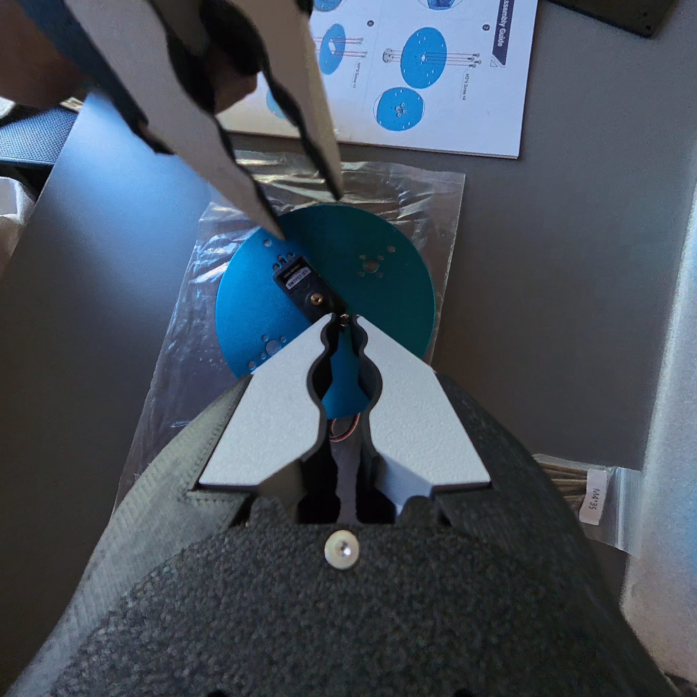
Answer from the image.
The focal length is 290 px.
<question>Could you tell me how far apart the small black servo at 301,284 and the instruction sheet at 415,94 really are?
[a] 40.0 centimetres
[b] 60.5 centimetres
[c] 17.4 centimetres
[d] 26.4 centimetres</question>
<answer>c</answer>
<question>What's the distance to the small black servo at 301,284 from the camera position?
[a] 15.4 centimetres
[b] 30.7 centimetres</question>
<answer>a</answer>
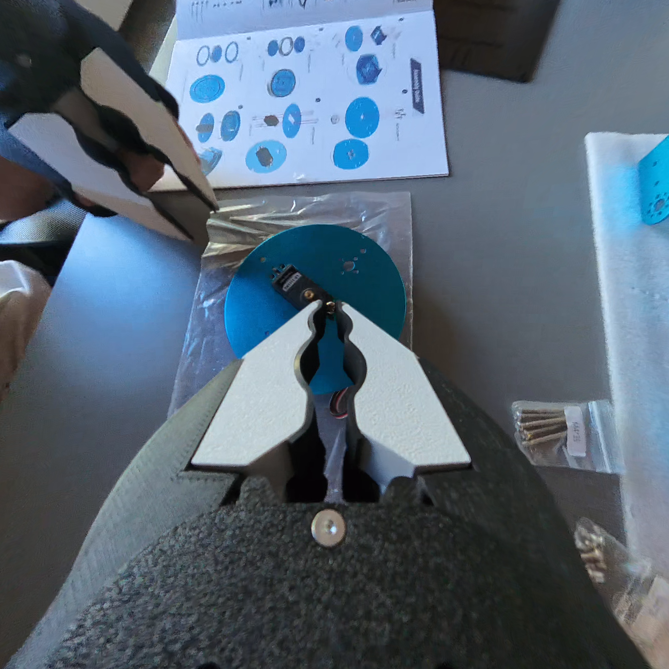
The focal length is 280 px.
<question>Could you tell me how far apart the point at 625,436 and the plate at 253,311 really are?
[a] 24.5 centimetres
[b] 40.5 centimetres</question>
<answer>a</answer>
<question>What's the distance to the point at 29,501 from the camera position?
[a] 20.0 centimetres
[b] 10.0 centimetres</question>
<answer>a</answer>
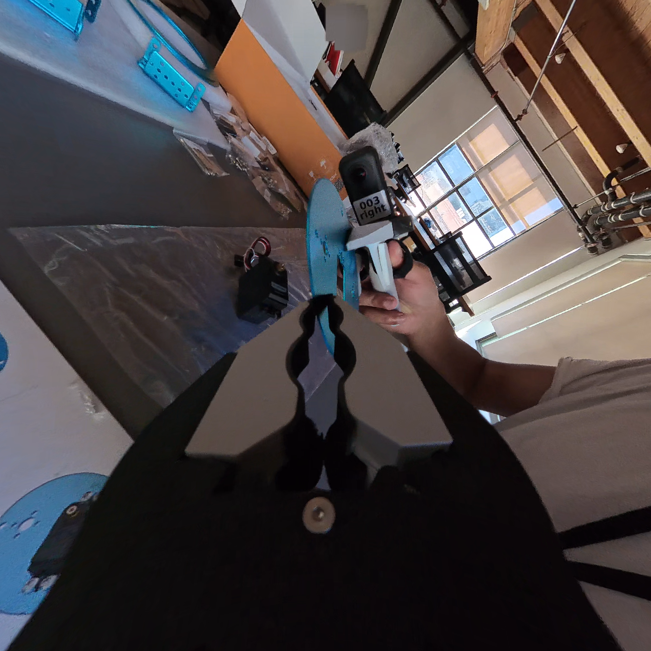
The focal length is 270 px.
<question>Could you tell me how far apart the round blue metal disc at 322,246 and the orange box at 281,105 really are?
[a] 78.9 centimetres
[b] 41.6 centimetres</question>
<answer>b</answer>
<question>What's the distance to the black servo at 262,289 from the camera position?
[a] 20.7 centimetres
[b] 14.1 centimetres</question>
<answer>a</answer>
